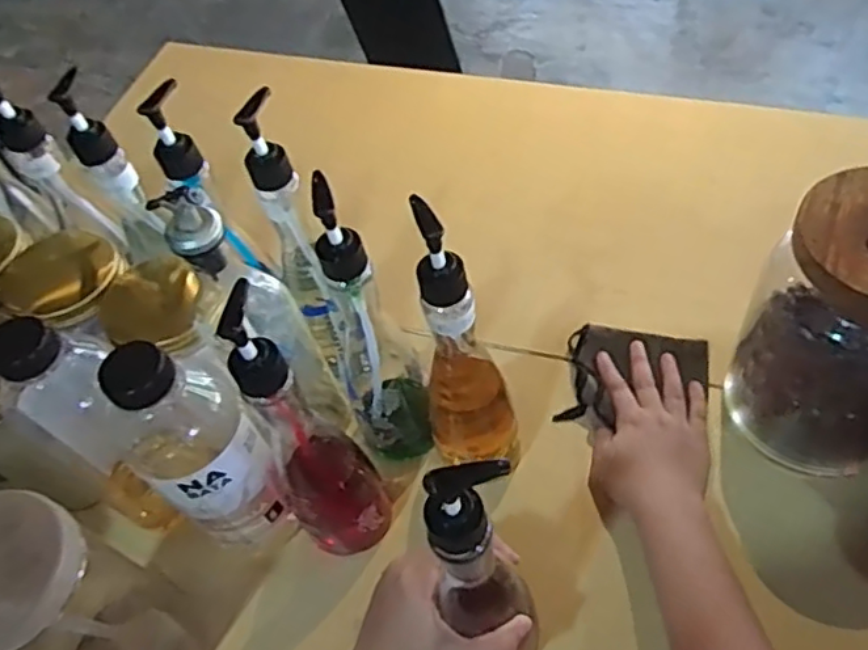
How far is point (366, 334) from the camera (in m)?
0.511
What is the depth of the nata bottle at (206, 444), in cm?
52.9
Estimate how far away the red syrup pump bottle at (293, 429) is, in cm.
49.9
